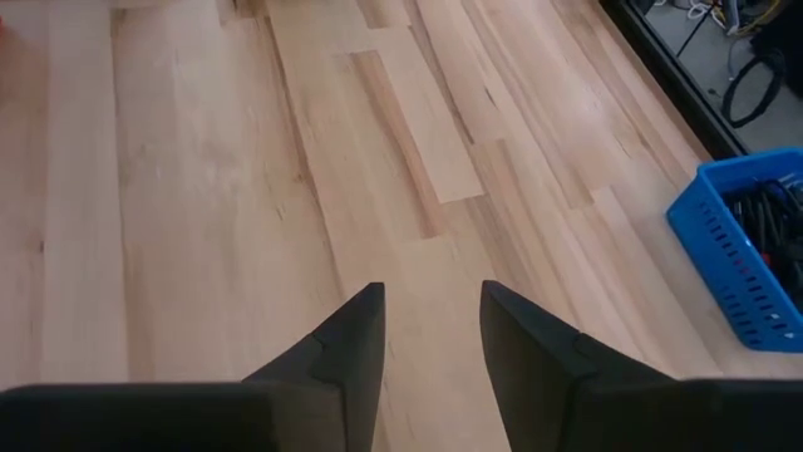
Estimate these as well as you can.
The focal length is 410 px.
forward gap from the fingertips along the tool axis to the blue basket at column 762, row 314	16 cm
left/right shift for the blue basket	25 cm right
